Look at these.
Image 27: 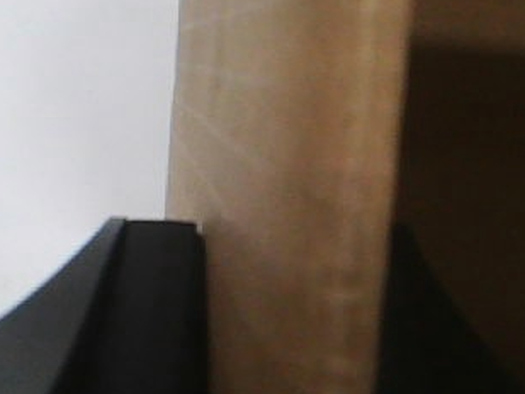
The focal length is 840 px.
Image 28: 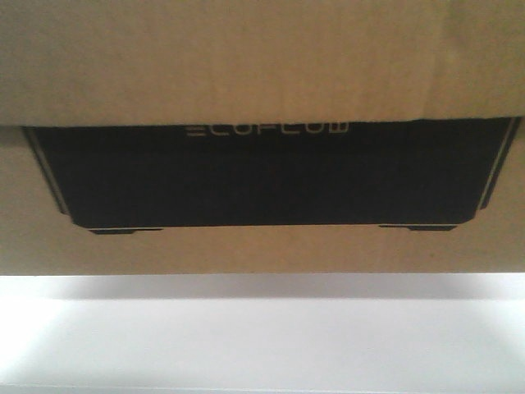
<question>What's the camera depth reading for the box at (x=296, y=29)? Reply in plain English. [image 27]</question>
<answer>The box at (x=296, y=29) sits about 2.9in away.</answer>
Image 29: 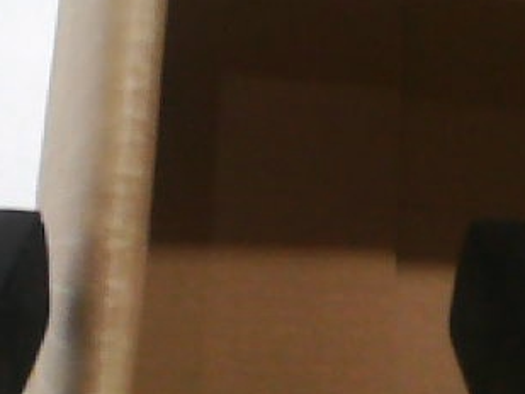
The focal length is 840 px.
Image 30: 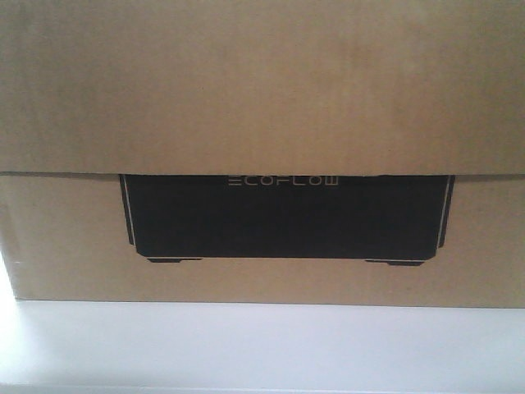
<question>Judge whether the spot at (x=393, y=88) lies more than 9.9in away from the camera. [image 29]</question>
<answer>Yes.</answer>
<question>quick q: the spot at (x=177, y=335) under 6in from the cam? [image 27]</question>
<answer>Yes.</answer>
